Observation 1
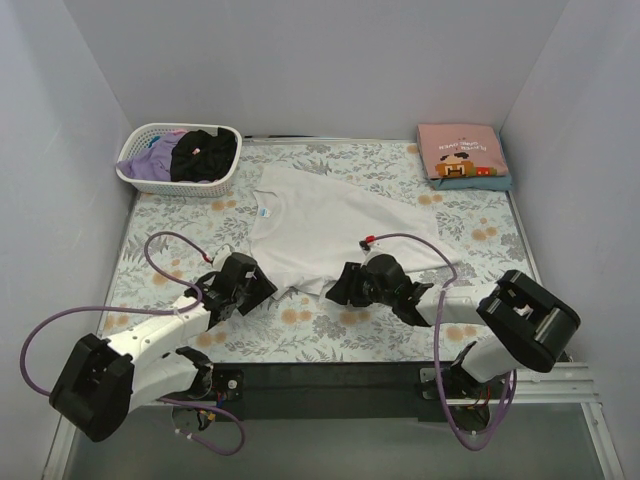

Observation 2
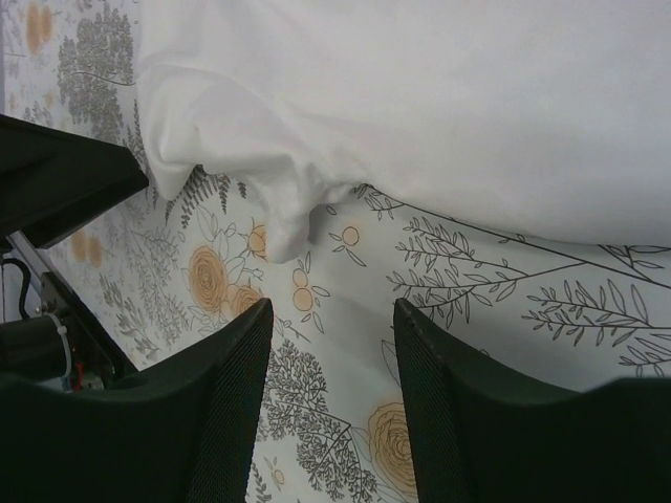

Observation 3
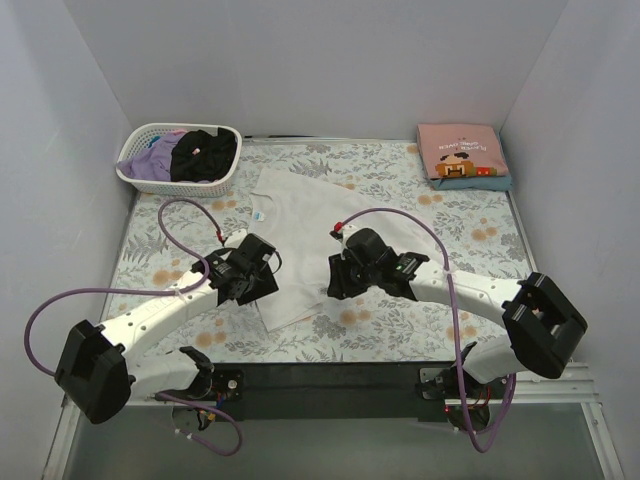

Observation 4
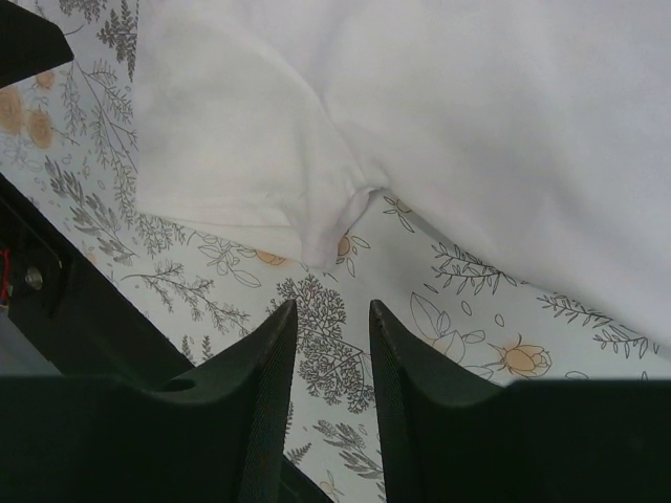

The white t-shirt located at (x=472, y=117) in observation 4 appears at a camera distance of 6.9 inches.
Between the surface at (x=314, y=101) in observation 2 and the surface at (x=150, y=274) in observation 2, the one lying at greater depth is the surface at (x=150, y=274) in observation 2.
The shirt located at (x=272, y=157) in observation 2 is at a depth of 6.1 inches.
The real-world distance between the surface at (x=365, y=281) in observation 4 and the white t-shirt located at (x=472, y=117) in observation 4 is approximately 3.7 inches.
